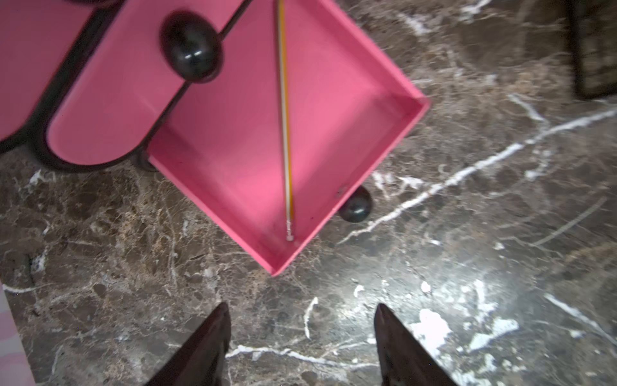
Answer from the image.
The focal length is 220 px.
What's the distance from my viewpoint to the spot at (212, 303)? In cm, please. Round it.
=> Looks like 23 centimetres.
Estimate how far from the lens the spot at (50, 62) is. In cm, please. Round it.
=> Its depth is about 8 centimetres.
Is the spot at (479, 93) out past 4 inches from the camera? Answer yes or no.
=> Yes
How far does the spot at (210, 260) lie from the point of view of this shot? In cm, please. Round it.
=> 23 centimetres.
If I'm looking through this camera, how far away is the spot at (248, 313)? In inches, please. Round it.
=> 9 inches from the camera.
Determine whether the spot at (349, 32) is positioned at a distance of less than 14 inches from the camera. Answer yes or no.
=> Yes
